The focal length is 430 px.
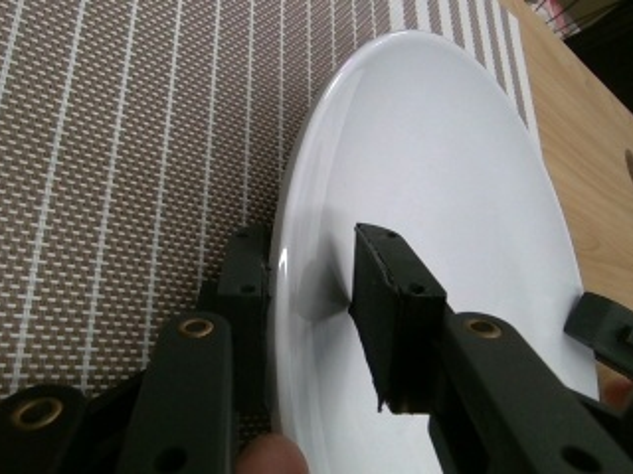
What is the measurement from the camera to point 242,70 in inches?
5.27

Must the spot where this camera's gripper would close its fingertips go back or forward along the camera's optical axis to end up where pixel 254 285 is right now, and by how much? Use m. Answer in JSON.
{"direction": "back", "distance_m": 0.036}

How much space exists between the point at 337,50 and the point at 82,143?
11.0cm

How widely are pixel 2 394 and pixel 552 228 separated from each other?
22.6cm

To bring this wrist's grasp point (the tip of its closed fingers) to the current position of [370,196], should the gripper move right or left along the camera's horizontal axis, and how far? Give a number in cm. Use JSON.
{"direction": "right", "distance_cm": 1.9}

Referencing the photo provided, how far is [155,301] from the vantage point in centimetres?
10.0

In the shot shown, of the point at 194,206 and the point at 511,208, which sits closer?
the point at 194,206

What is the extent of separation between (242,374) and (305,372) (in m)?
0.019

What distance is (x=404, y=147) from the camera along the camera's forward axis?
0.159 meters

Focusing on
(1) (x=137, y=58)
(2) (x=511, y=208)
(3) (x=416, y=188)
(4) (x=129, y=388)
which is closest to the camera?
(4) (x=129, y=388)

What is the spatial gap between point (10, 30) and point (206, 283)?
7.3 cm

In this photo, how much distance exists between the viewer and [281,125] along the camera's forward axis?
140mm

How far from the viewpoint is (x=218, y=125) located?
4.84 inches

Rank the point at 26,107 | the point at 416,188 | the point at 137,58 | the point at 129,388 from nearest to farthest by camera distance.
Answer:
1. the point at 129,388
2. the point at 26,107
3. the point at 137,58
4. the point at 416,188

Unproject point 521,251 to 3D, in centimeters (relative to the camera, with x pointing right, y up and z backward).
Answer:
(9.6, -0.7, -21.2)

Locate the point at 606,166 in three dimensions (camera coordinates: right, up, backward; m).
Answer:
(0.246, 0.060, -0.389)

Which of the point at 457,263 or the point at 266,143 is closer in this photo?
the point at 266,143

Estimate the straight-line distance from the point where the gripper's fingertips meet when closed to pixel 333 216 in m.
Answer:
0.015

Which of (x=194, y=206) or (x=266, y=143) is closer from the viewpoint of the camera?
(x=194, y=206)

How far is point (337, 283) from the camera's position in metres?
0.112

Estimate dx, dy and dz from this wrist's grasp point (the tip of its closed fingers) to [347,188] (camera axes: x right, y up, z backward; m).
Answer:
(0.010, 0.022, -0.013)

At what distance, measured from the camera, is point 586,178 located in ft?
1.137

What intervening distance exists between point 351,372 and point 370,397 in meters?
0.011

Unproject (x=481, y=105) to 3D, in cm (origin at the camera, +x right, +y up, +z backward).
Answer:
(6.8, 5.5, -18.5)

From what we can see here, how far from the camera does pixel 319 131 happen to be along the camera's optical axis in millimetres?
99

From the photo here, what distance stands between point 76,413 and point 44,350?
0.040 metres

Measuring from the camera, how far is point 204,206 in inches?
4.49
